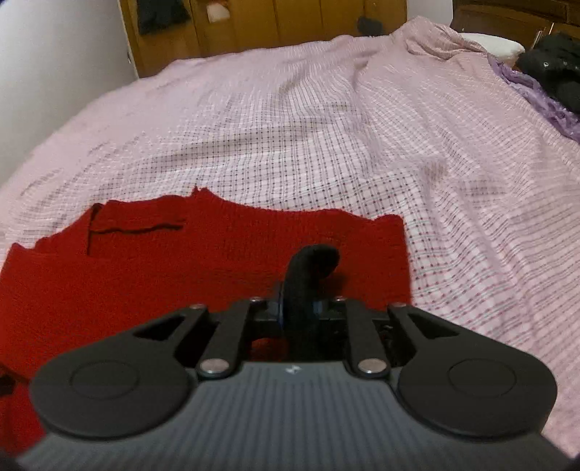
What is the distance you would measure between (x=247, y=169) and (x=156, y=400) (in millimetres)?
248

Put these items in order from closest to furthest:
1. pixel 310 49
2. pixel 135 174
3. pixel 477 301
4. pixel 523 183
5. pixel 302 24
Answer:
1. pixel 477 301
2. pixel 523 183
3. pixel 135 174
4. pixel 310 49
5. pixel 302 24

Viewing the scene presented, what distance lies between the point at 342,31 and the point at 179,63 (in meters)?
1.653

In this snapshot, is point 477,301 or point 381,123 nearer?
point 477,301

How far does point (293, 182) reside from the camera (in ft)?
0.810

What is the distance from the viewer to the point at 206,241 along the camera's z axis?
0.203 metres

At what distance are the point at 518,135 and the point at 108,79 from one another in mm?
3309

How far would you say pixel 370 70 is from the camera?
0.505 meters

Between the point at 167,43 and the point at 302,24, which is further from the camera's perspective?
the point at 167,43

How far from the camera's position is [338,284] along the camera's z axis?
0.158m

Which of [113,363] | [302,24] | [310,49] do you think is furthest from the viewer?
[302,24]

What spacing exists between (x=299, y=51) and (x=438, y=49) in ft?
1.612

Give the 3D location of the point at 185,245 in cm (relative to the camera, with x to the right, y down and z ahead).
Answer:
(-8.7, 1.6, 20.3)

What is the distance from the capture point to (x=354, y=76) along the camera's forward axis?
18.29 inches

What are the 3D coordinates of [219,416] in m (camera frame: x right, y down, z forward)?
(-0.014, 0.036, 0.040)

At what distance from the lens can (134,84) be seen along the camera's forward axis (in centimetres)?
100.6

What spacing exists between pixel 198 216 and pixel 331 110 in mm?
226

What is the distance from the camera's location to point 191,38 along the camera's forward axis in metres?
2.364

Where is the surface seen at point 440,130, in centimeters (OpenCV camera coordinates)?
(18.4, -12.0, 28.9)

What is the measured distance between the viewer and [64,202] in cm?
29.2

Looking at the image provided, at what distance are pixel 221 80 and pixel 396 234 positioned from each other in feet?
2.117

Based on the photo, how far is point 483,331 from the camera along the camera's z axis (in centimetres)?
11.6

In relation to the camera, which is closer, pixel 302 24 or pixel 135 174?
pixel 135 174
